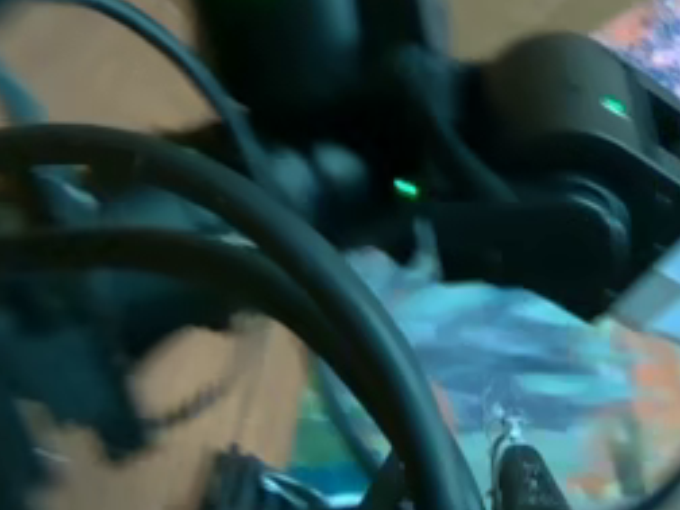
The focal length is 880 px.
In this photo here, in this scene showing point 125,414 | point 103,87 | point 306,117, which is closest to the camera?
point 125,414

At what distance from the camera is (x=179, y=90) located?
787mm

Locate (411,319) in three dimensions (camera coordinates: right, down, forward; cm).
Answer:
(9.1, 7.9, 109.5)

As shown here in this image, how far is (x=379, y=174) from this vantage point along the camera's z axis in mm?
269

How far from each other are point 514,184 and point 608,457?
1.035 meters

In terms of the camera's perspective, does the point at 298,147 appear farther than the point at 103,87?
No

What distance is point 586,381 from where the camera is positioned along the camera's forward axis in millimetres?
1111

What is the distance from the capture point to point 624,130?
0.244 m

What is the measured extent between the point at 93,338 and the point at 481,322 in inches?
35.22

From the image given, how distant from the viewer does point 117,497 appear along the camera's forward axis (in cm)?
55.0

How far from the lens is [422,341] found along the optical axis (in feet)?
3.651

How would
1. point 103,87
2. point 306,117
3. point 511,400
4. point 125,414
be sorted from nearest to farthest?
point 125,414 < point 306,117 < point 103,87 < point 511,400

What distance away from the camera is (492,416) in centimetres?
117.1

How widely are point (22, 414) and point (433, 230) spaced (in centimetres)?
11.3

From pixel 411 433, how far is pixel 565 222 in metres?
0.168

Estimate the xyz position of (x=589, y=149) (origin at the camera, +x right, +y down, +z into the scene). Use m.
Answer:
(0.069, -0.029, 0.236)

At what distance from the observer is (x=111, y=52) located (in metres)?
0.748

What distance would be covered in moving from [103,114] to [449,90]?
0.493 metres

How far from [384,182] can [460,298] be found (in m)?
0.809

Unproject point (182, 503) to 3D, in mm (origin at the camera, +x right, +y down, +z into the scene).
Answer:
(-94, 152, 581)

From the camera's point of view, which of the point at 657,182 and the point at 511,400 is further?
the point at 511,400

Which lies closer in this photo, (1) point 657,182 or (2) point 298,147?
(1) point 657,182

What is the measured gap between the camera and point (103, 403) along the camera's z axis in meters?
0.228
